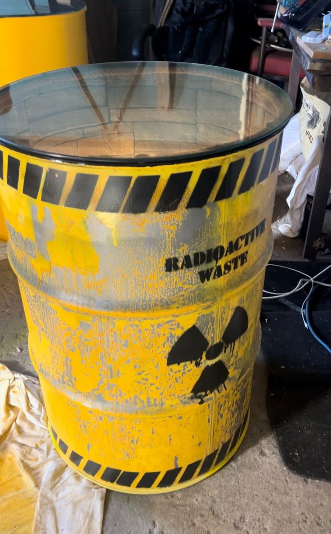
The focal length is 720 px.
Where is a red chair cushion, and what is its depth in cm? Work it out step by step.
Pixel: (273, 63)
Endpoints: (250, 58), (302, 70)
Size in the image = sqrt((302 - 250)^2 + (70 - 58)^2) = 53 px
True size ≈ 24.0 cm
Depth = focal length * true size / size in the image = 720 * 24.0 / 53 = 326.0 cm
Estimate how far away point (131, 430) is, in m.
1.707
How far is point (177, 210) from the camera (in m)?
1.496
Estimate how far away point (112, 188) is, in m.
1.470
